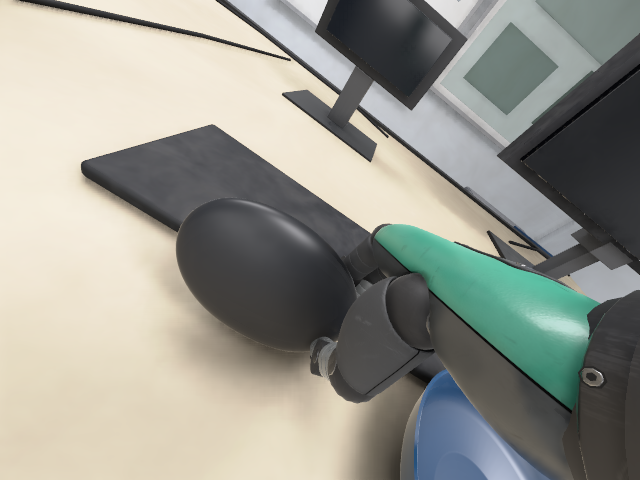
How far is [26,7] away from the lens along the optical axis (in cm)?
31.3

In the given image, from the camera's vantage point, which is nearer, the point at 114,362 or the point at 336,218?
the point at 114,362

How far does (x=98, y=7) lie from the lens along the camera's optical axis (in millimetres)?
417

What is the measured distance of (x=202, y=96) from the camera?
1.349 feet

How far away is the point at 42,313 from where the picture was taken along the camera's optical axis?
141mm

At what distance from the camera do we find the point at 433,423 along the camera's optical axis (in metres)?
0.220

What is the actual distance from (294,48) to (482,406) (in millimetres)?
3012

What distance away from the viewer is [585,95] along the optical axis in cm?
51.1

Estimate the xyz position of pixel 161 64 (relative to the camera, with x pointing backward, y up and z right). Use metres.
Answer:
(-0.406, 0.313, -0.283)

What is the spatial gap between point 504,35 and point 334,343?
9.232ft

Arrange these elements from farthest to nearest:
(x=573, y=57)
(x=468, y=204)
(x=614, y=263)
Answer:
(x=573, y=57), (x=468, y=204), (x=614, y=263)

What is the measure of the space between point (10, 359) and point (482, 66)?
2.879 meters

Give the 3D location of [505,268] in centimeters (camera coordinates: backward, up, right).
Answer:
(-7.6, -1.0, 6.2)

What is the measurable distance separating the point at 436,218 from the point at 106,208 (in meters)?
0.722

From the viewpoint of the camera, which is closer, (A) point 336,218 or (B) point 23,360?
(B) point 23,360

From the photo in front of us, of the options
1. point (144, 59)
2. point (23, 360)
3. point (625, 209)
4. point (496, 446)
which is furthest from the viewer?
point (625, 209)

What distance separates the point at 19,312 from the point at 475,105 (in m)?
2.884

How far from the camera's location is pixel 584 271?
211.2 centimetres

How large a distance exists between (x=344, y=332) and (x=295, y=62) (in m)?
1.289

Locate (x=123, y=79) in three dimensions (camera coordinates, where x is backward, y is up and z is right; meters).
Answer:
(-0.324, 0.229, -0.280)

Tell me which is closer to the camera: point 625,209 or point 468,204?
point 625,209

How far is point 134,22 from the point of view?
1.457 ft

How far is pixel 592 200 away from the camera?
0.599 m
